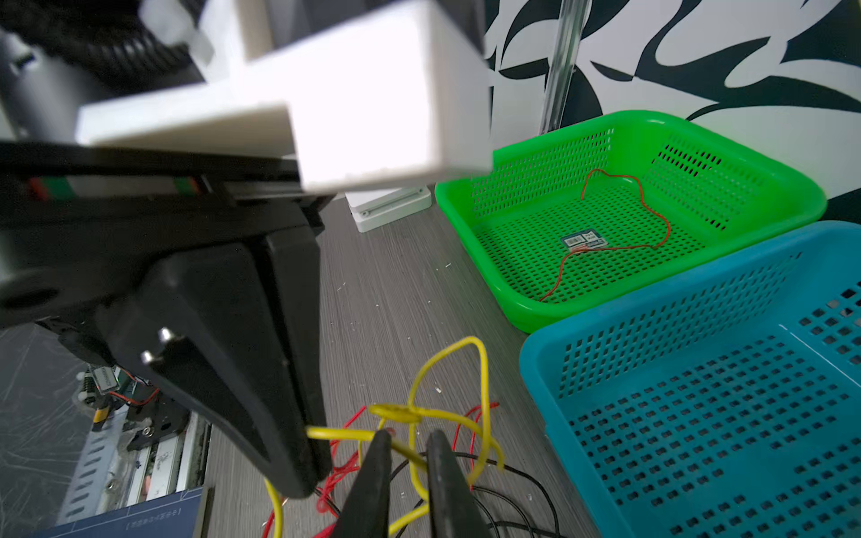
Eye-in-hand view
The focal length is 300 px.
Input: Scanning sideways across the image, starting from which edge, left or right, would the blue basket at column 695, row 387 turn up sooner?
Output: right
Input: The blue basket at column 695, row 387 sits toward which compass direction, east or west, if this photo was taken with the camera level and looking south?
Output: west
